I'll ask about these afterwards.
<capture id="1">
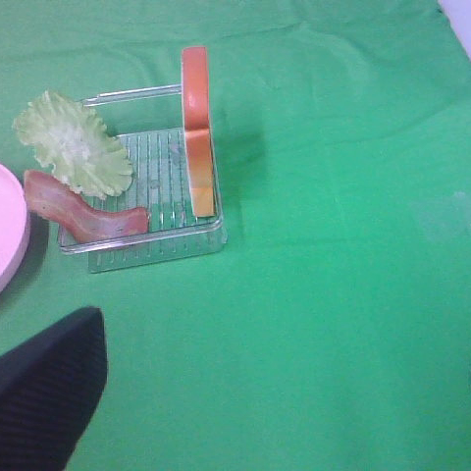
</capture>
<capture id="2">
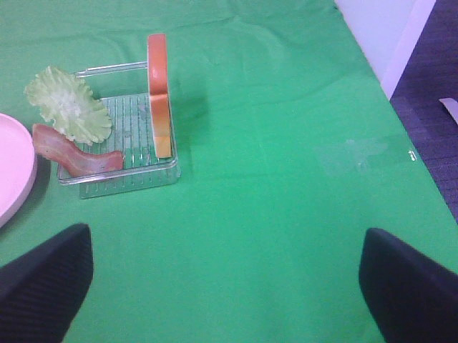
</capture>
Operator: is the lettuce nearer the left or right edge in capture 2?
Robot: left
